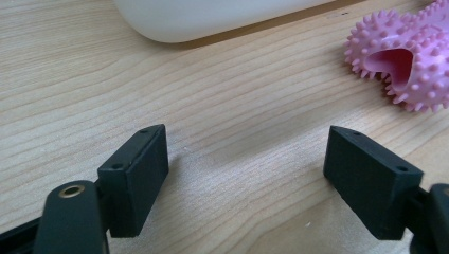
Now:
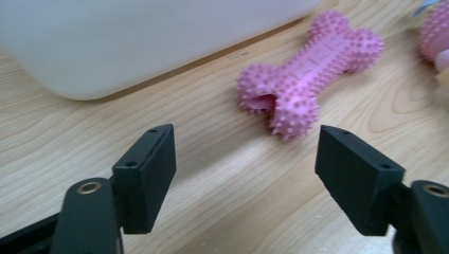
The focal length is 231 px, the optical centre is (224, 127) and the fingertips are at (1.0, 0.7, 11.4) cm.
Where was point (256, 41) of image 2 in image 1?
[358, 2]
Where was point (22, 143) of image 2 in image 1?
[97, 82]
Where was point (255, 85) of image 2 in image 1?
[385, 35]
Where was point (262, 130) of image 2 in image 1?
[375, 99]
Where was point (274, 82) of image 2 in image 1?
[410, 33]
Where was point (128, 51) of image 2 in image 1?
out of view
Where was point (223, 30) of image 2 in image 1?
out of view
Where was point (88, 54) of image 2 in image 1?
out of view
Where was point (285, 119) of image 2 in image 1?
[429, 78]
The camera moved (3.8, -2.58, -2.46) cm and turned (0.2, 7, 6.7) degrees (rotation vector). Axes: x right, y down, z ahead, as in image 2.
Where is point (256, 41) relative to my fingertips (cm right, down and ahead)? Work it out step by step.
In image 1: (358, 2)
Lens distortion: small
Without the rotation = (358, 2) rotated by (-0.2, -7, -6.7) degrees = (308, -2)
Parallax in x = 308 - 256 = 52 px
Pixels from centre = 308 - 224 = 84 px
Depth = (focal length × move right - pixels from centre × move ahead) / parallax = (231 × 3.8 - 84 × (-2.46)) / 52 = (877.8 - (-206.64)) / 52 = 1084.44 / 52 = 20.9 cm
Right of the camera = (x - centre x) × depth / focal length = (256 - 224) × 20.9 / 231 = 2.9 cm
Down from the camera = (y - centre y) × depth / focal length = (41 - 127) × 20.9 / 231 = -7.8 cm
From the fingertips = (right, down, depth) - fingertips = (2.9, -7.8, 20.9) - (1.0, 0.7, 11.4) = (1.9, -8.5, 9.5) cm
Between the fingers? no
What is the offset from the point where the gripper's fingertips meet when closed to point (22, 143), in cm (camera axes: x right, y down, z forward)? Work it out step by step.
In image 1: (97, 82)
Lens distortion: small
Without the rotation = (97, 82) rotated by (-0.2, -7, -6.7) degrees = (53, 97)
Parallax in y = 97 - 143 = -46 px
Pixels from centre = 97 - 127 = -30 px
Depth = (focal length × move down - pixels from centre × move ahead) / parallax = (231 × (-2.58) - (-30) × (-2.46)) / (-46) = (-595.98 - 73.8) / (-46) = -669.78 / (-46) = 14.6 cm
Right of the camera = (x - centre x) × depth / focal length = (22 - 224) × 14.6 / 231 = -12.8 cm
Down from the camera = (y - centre y) × depth / focal length = (143 - 127) × 14.6 / 231 = 1.0 cm
From the fingertips = (right, down, depth) - fingertips = (-12.8, 1.0, 14.6) - (1.0, 0.7, 11.4) = (-13.8, 0.3, 3.2) cm
Between the fingers? no
